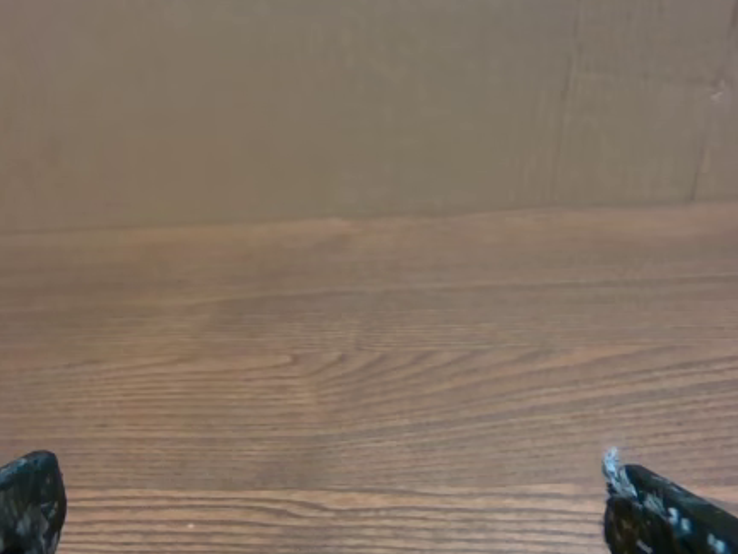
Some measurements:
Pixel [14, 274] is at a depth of 55.2 cm.
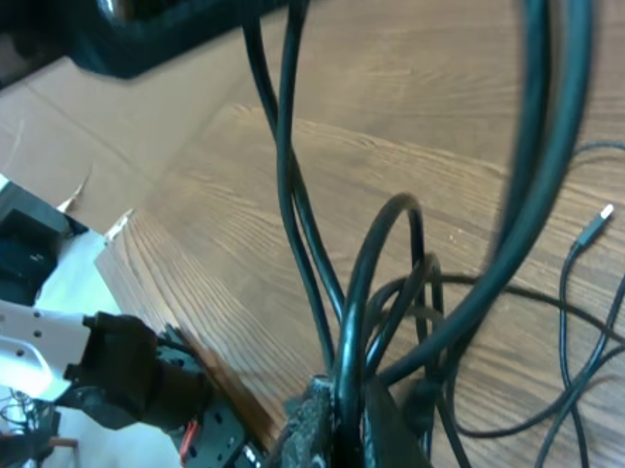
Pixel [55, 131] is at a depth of 86.4 cm.
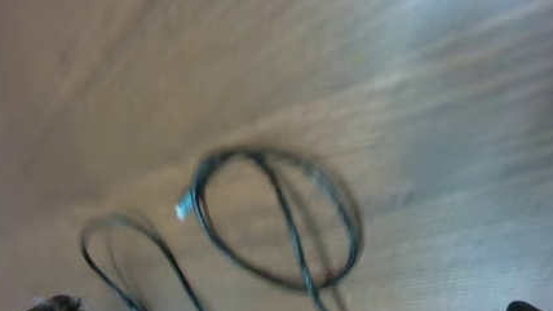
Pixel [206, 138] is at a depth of 31.3 cm.
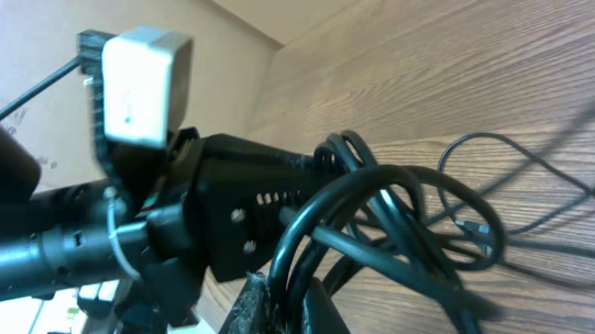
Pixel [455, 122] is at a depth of 46.5 cm.
